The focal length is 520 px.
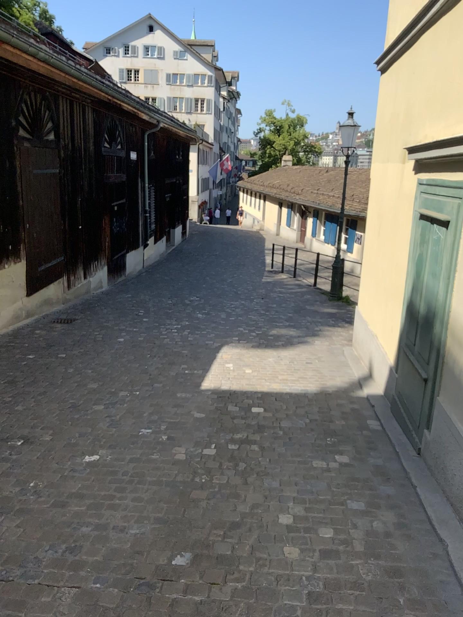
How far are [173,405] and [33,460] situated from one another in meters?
1.40

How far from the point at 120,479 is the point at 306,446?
1360 millimetres

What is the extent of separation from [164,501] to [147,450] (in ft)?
2.44

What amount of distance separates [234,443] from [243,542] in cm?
126

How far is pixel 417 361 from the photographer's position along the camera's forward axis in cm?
373

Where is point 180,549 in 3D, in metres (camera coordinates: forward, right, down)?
(2.50, -0.25, 1.18)

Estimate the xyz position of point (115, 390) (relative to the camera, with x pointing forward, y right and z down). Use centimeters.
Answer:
(496, -112, 81)

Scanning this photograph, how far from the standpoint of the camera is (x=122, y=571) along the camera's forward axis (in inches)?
91.9

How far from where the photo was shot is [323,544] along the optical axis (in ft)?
8.37

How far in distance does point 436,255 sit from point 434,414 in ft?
3.47

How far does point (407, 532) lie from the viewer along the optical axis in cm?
267

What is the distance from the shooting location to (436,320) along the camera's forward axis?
3340mm

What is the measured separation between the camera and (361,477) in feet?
10.7

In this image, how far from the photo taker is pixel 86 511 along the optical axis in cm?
284

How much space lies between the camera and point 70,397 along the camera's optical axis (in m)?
4.74

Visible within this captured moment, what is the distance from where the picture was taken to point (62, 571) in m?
2.33

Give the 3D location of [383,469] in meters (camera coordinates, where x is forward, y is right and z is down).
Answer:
(3.37, 0.99, 1.07)
